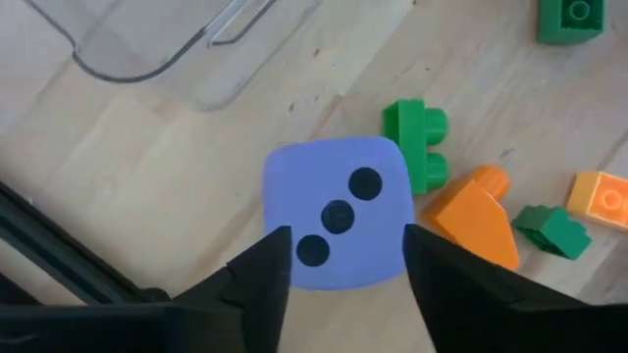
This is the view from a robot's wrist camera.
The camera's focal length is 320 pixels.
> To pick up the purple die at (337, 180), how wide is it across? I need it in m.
0.076
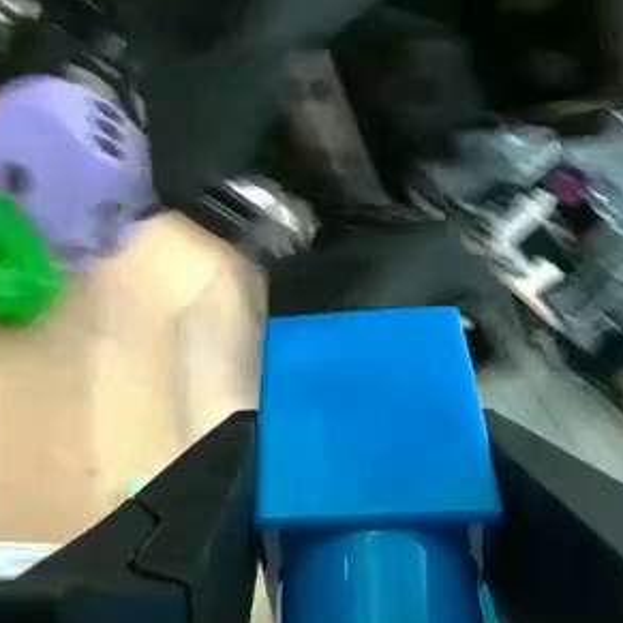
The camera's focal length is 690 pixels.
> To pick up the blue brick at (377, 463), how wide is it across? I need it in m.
0.030
